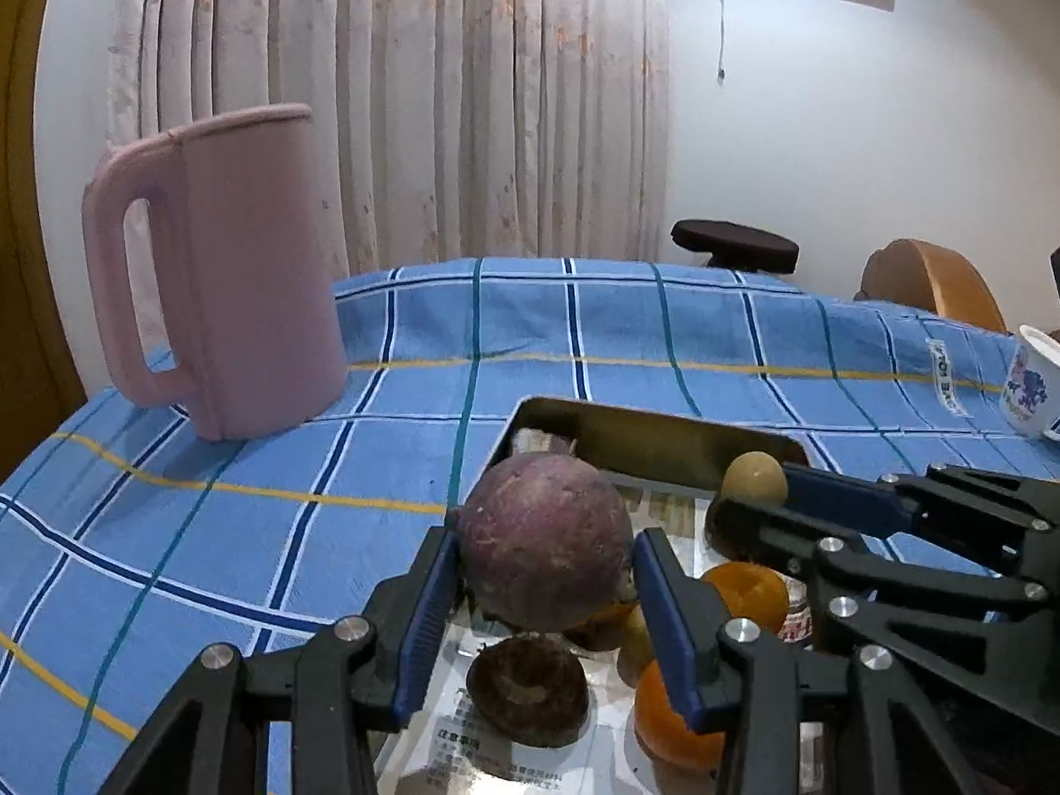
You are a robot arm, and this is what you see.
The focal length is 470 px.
With fake shallow focus locked on the nearest part of the scene, which of the purple round fruit near (544, 525) or the tall pink jug would look softer? Answer in JSON.

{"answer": "the tall pink jug"}

Suppose two copies of the tall pink jug slid sideways at the same speed in opposite directions. Which way, left or right, is the one that exits the photo last going? Answer in JSON.

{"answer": "right"}

Rotate the picture 90 degrees clockwise: which edge, bottom or top, is the tall pink jug now closer to? Answer in JSON.

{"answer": "top"}

If a second camera were placed far out along the first camera's view direction, facing back at it, which object would it see as more distant, the purple round fruit near (544, 525) or the tall pink jug? Answer in JSON.

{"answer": "the purple round fruit"}

